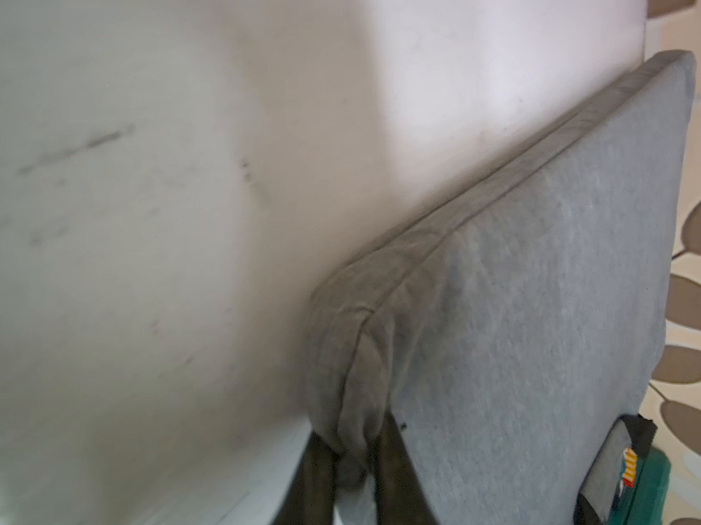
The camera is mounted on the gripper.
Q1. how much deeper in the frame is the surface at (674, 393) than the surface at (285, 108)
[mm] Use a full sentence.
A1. In this image, the surface at (674, 393) is behind the surface at (285, 108) by roughly 346 millimeters.

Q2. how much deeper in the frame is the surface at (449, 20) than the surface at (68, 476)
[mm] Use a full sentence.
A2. In this image, the surface at (449, 20) is behind the surface at (68, 476) by roughly 43 millimeters.

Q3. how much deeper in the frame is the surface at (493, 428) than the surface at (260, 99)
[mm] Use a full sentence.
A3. In this image, the surface at (493, 428) is behind the surface at (260, 99) by roughly 57 millimeters.

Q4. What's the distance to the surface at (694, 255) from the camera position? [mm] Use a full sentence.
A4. Looking through the camera, the surface at (694, 255) is about 334 millimeters away.

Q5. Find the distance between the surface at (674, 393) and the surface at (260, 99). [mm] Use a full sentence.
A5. A straight line from the surface at (674, 393) to the surface at (260, 99) would be 641 millimeters long.

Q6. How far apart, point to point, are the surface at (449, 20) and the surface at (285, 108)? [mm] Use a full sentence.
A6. The actual distance between the surface at (449, 20) and the surface at (285, 108) is close to 77 millimeters.

